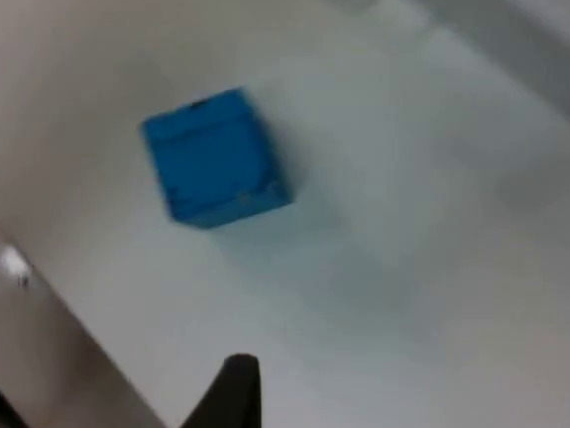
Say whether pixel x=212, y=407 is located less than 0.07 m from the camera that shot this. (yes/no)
No.
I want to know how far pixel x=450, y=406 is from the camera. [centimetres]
28.2 cm, roughly.
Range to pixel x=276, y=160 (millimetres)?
Roughly 313 mm from the viewpoint.
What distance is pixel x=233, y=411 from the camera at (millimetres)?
Maybe 92 mm.
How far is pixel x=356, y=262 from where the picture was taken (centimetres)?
It's about 29.9 cm away.
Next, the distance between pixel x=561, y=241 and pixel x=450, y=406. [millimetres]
Straight line: 94 mm.
